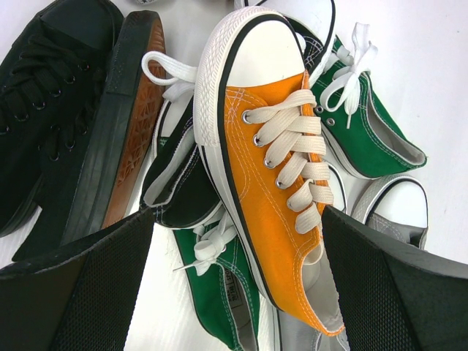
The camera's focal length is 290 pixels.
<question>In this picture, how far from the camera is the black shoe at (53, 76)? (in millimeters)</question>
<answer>234 millimetres</answer>
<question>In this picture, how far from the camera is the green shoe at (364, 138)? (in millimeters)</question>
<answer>288 millimetres</answer>
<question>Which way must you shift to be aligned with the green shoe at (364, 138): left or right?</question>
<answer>Right</answer>
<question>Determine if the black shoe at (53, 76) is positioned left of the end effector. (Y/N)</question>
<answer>Y</answer>
